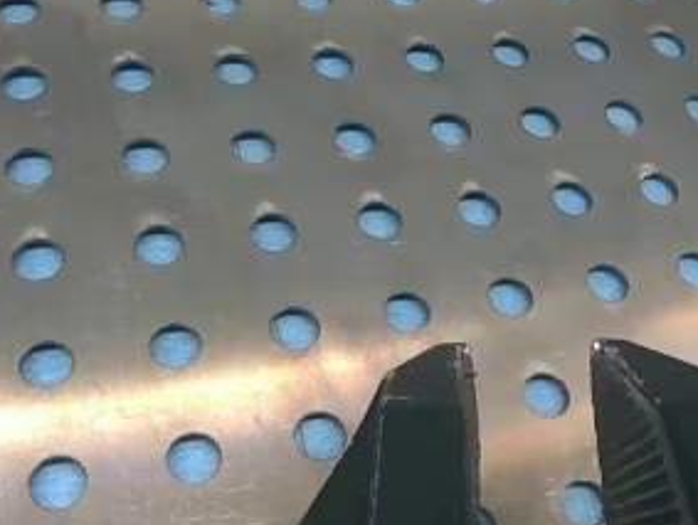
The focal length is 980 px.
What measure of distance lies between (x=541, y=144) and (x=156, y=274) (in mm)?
69

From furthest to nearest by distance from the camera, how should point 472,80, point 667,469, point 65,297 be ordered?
point 472,80 → point 65,297 → point 667,469

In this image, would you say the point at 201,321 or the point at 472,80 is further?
the point at 472,80

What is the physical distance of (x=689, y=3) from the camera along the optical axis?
0.628 feet

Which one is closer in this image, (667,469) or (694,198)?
(667,469)

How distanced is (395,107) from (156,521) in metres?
0.079

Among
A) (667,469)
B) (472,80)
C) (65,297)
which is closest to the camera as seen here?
(667,469)

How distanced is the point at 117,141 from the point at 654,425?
104 millimetres

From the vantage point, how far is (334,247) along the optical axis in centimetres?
15.0

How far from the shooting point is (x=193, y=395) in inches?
5.29

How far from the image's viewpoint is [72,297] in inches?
5.50

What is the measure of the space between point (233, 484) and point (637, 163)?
0.089m

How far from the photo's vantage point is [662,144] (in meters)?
0.171

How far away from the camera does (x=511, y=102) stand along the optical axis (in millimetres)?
171

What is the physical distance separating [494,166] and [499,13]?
0.036 m

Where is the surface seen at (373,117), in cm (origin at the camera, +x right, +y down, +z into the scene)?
(0.4, -2.4, 16.4)

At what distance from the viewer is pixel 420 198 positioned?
0.157 meters

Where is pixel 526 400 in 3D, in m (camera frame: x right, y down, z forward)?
(0.026, 0.020, 0.141)

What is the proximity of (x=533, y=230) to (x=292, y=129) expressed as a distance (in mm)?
43

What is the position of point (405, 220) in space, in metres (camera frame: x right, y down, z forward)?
(0.009, -0.007, 0.154)

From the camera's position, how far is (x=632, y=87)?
0.177 m

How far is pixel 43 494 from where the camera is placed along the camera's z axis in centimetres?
12.5
